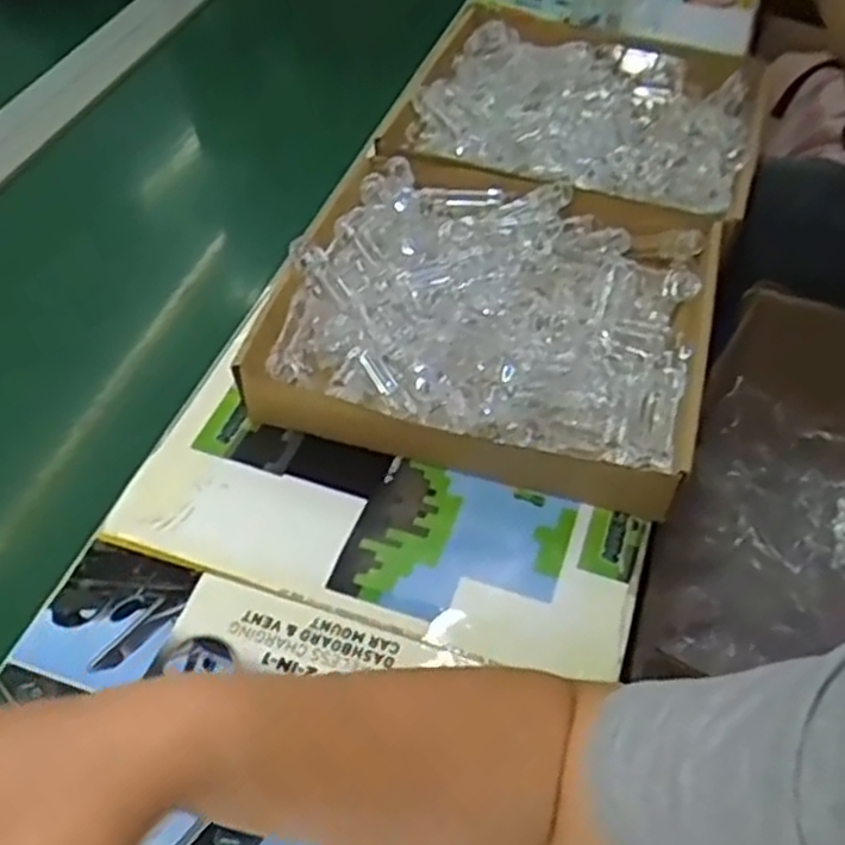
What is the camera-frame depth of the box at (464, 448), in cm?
63.4
